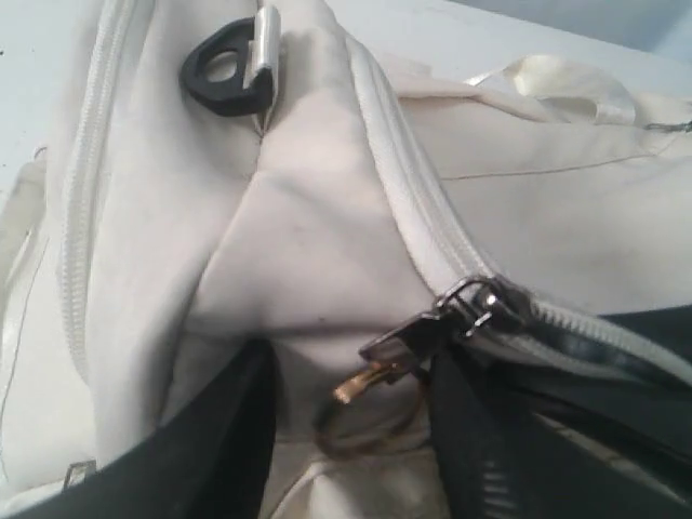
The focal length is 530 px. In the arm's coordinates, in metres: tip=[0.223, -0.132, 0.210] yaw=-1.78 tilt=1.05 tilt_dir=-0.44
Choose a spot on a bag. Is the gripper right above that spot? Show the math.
Bag: pixel (198, 233)
Where the gripper would land: (351, 377)
Offset right in the image ≈ -0.040 m
Offset up in the image ≈ 0.028 m
Image right, in the arm's axes = (cos(yaw), sin(yaw)) = (cos(-1.78), sin(-1.78)) = (-0.208, -0.978)
Image up, in the arm's axes = (-sin(yaw), cos(yaw)) = (0.978, -0.208)
Move = offset right × image right + offset up × image up = -0.040 × (-0.208, -0.978) + 0.028 × (0.978, -0.208) = (0.036, 0.033) m
New position = tip + move = (0.223, -0.132) + (0.036, 0.033) = (0.259, -0.099) m
Length of the move = √(0.036² + 0.033²) = 0.049 m
Lined up (within 0.02 m)? 0.049 ≥ 0.02, so no
